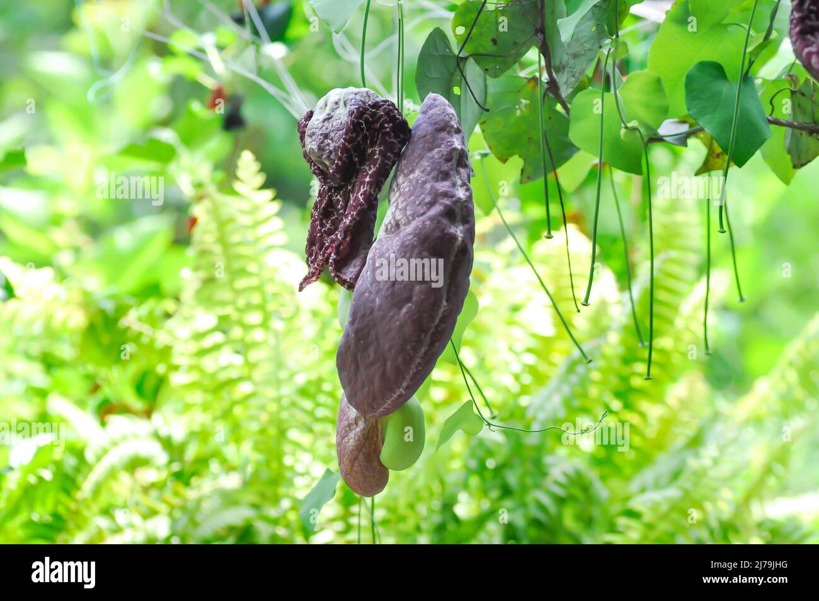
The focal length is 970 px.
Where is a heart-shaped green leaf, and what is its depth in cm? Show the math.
Location: (451, 79)
Endpoints: (424, 41), (478, 118)
Apparent size = √((478 − 424)² + (118 − 41)²) = 94 px
True size ≈ 5.6 cm
Distance from the camera = focal length × true size / apparent size = 970 × 5.6 / 94 = 57.8 cm
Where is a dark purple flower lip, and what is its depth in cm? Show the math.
Location: (347, 176)
Endpoints: (332, 278), (360, 89)
Apparent size = √((360 − 332)² + (278 − 89)²) = 191 px
True size ≈ 10.0 cm
Distance from the camera = focal length × true size / apparent size = 970 × 10.0 / 191 = 50.8 cm
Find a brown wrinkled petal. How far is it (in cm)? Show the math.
Location: (412, 234)
Endpoints: (375, 415), (451, 106)
Apparent size = √((451 − 375)² + (415 − 106)²) = 318 px
True size ≈ 15.2 cm
Distance from the camera = focal length × true size / apparent size = 970 × 15.2 / 318 = 46.4 cm
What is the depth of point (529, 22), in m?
0.563
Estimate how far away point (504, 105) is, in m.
0.639
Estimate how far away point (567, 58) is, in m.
0.560
